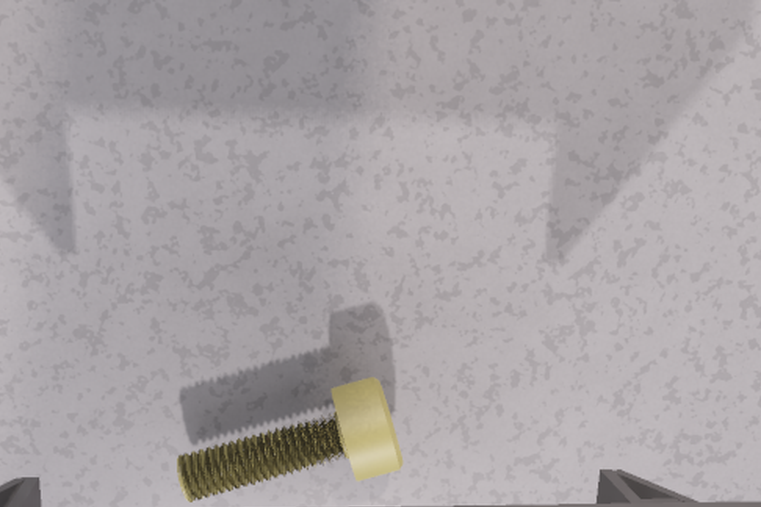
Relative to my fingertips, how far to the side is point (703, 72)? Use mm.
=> 77 mm right, approximately.
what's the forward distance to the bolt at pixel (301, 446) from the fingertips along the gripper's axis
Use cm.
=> 2.4 cm or so.
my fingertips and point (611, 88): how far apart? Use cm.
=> I'd put it at 9.6 cm.
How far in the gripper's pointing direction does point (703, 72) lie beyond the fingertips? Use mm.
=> 38 mm more.
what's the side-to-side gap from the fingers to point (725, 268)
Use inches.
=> Best guess: 3.4 in right.
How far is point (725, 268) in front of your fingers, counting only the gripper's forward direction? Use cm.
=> Point (725, 268): 3.6 cm.
